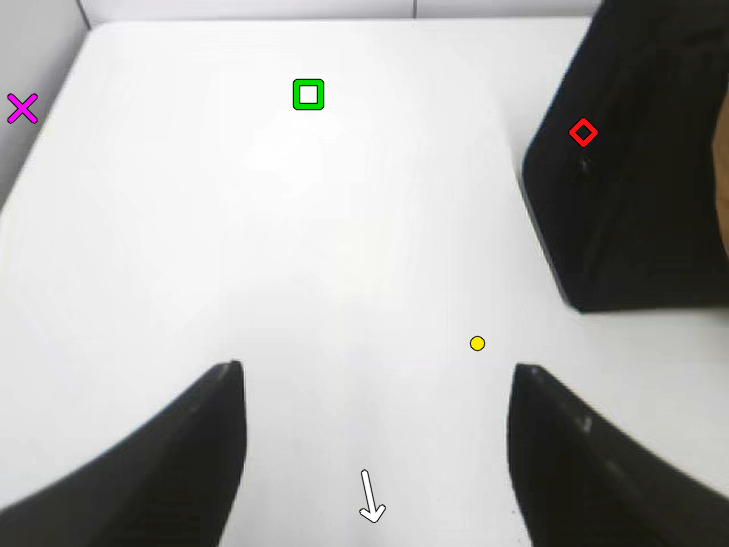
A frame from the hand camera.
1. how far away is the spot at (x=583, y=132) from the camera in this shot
36.8 centimeters
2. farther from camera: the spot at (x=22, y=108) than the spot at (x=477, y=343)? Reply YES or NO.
YES
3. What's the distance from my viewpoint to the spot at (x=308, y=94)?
57.2 centimeters
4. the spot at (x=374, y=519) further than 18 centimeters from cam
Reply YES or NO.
YES
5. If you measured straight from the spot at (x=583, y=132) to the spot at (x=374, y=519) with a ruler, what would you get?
27.0 centimeters
